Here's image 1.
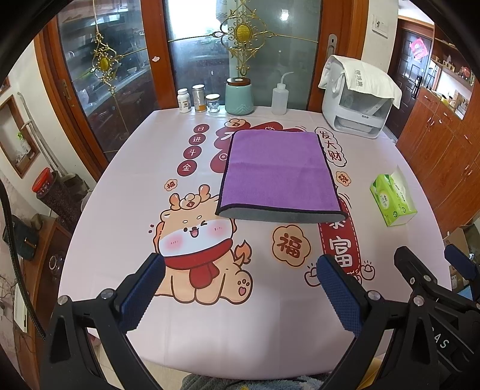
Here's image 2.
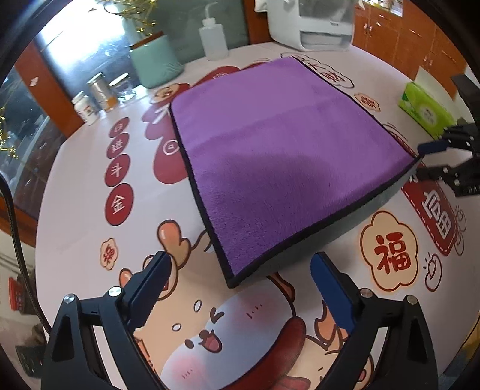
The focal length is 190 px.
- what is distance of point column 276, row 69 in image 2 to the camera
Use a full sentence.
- Judging by eye, point column 276, row 69 in image 2 is 29.1 centimetres from the camera.
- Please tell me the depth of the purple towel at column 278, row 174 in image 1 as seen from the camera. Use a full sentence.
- The z-distance from the camera to the purple towel at column 278, row 174 in image 1 is 46.0 centimetres.
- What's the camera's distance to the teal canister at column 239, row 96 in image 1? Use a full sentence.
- The distance from the camera to the teal canister at column 239, row 96 in image 1 is 58.8 centimetres.
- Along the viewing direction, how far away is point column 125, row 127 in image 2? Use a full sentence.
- From the lens, point column 125, row 127 in image 2 is about 29.3 centimetres away.
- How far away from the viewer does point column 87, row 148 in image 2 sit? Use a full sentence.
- Looking through the camera, point column 87, row 148 in image 2 is about 29.7 centimetres away.
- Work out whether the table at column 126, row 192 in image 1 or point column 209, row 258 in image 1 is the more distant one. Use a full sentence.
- For the table at column 126, row 192 in image 1 versus point column 209, row 258 in image 1, the deeper object is the table at column 126, row 192 in image 1.
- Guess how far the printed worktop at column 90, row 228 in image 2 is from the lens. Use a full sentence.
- Looking through the camera, the printed worktop at column 90, row 228 in image 2 is about 20.0 centimetres away.
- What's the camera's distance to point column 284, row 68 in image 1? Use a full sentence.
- The estimated depth of point column 284, row 68 in image 1 from the camera is 59.4 centimetres.
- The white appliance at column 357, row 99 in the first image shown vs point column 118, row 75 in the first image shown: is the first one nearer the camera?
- Yes
